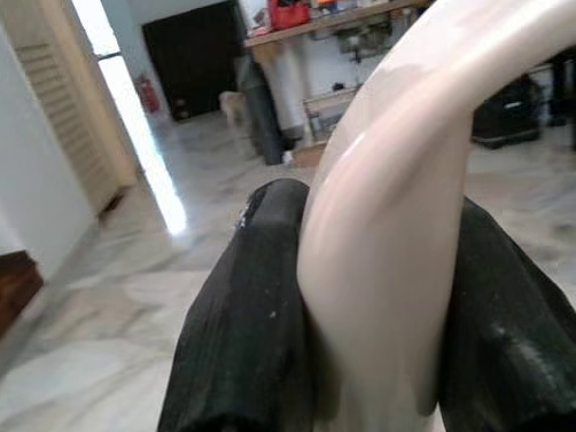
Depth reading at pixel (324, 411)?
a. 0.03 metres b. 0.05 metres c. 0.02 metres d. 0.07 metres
d

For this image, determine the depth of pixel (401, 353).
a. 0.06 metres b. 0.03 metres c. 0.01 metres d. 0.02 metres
a

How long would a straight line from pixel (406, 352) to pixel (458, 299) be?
0.01 metres

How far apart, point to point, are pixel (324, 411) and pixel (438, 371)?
0.02 metres

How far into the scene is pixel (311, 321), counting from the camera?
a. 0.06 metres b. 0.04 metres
a

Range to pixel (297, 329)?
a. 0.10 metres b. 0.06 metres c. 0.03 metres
b

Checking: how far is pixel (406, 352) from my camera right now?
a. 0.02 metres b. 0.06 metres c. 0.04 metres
b

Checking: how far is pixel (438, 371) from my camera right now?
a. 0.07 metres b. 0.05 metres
a

